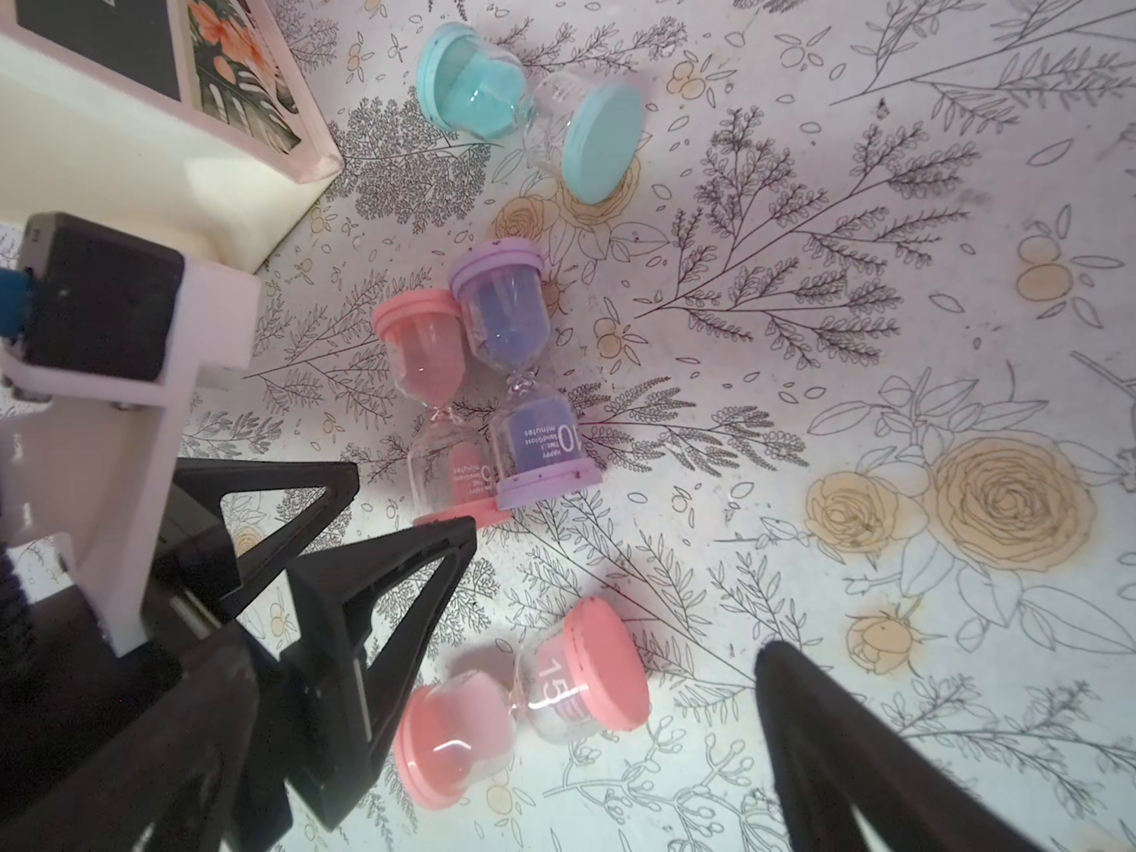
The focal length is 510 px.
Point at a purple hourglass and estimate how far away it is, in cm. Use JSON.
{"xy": [543, 464], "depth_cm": 19.4}
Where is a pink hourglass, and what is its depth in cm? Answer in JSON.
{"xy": [416, 322], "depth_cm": 23.3}
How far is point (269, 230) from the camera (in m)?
0.33
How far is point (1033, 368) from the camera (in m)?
0.16
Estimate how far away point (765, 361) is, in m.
0.20
